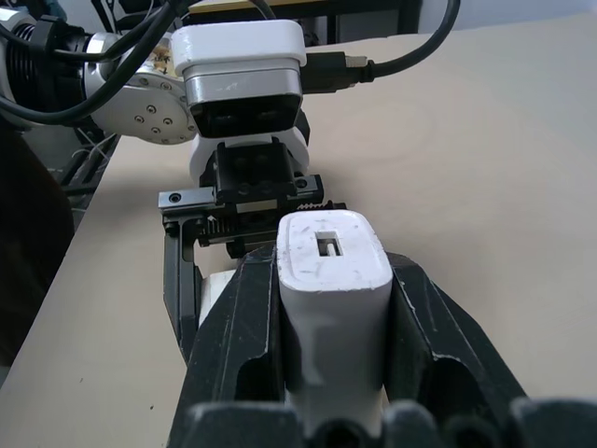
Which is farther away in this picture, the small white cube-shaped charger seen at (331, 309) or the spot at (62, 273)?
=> spot at (62, 273)
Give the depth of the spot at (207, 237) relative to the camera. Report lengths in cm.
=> 17.6
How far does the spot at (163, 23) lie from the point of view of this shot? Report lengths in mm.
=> 123
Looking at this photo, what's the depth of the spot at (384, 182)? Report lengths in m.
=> 0.290
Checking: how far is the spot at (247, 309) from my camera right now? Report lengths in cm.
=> 6.4
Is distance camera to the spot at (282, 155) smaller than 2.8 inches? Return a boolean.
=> false
